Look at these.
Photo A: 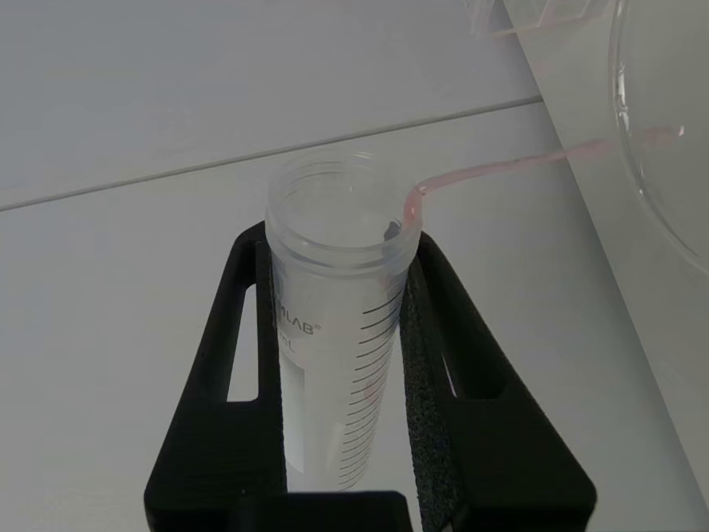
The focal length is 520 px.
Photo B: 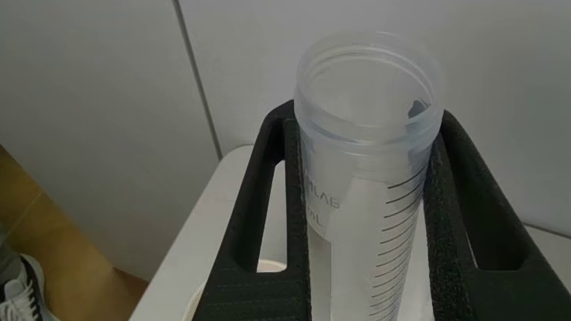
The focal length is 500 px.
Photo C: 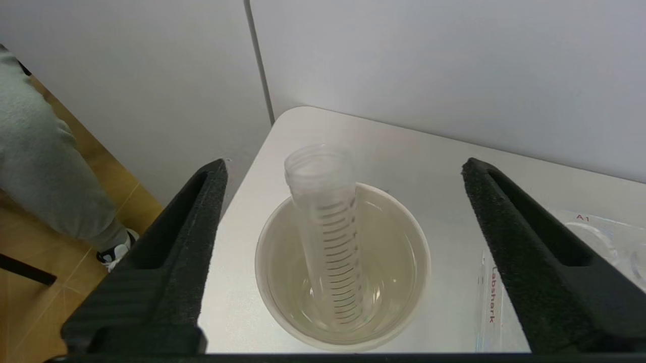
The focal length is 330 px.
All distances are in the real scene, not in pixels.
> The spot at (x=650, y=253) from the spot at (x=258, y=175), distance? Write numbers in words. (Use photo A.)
two hundred eighty-five millimetres
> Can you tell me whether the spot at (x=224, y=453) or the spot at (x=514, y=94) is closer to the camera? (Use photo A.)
the spot at (x=224, y=453)
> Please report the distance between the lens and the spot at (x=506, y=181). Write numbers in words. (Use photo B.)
three hundred seventy-nine millimetres
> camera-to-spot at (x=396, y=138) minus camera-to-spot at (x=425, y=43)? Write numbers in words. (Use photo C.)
seventy-seven millimetres
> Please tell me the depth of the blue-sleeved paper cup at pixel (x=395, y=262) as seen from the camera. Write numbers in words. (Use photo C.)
one hundred sixty millimetres
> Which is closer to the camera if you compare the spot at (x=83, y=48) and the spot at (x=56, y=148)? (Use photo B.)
the spot at (x=83, y=48)
